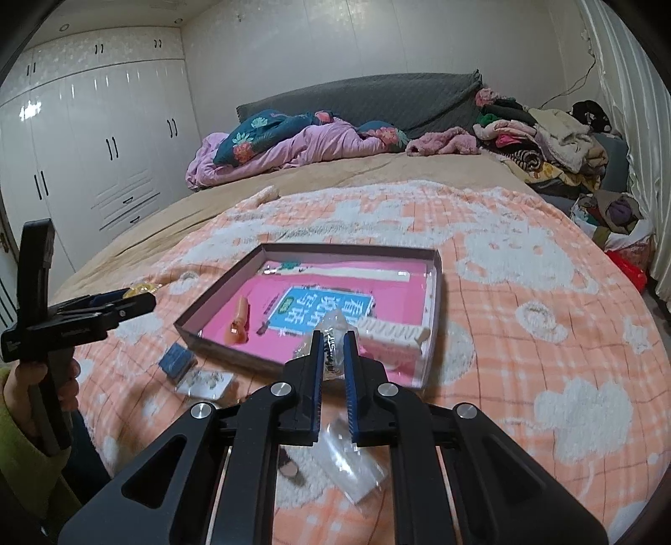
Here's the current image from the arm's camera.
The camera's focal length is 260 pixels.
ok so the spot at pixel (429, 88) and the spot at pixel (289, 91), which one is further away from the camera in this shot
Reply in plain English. The more distant is the spot at pixel (289, 91).
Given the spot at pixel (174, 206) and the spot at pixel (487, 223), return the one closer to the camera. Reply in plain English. The spot at pixel (487, 223) is closer to the camera.
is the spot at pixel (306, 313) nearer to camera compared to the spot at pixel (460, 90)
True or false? true
